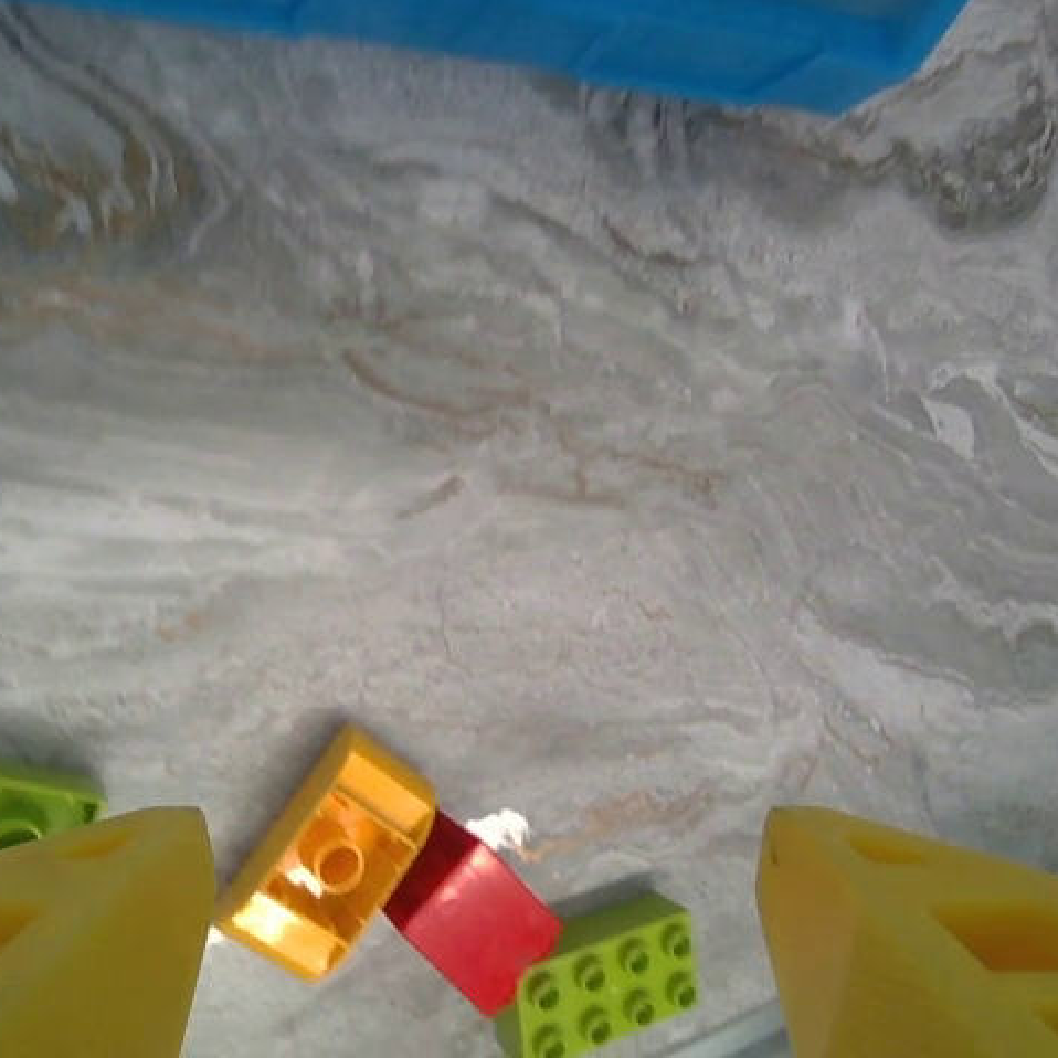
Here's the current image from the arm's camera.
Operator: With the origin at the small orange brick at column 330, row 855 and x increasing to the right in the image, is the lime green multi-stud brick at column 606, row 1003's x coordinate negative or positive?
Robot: positive
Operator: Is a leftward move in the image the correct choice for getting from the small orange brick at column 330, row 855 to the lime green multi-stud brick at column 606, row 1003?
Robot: no
